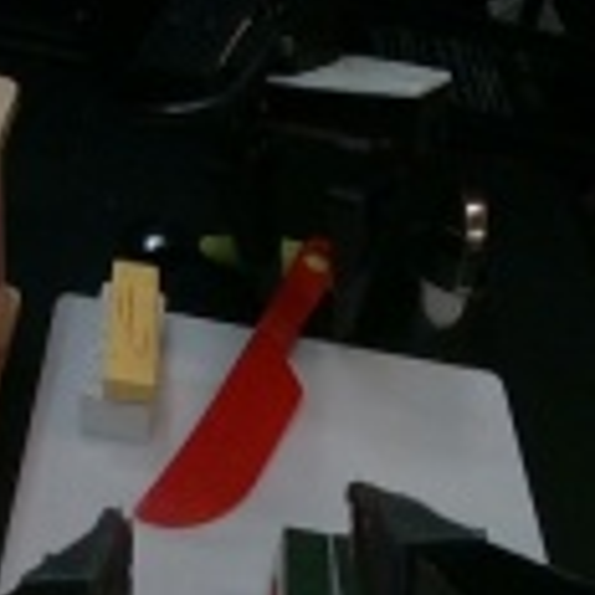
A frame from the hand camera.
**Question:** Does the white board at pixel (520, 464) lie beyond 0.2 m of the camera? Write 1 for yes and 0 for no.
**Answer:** 1

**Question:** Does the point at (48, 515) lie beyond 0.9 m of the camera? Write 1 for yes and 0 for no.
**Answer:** 0

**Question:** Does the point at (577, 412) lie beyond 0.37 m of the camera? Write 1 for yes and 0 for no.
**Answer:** 1

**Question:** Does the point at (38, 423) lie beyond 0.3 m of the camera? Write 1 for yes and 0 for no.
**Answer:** 1

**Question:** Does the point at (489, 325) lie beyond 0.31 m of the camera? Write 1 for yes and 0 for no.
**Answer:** 1

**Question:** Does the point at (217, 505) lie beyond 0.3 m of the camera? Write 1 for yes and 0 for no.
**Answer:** 1

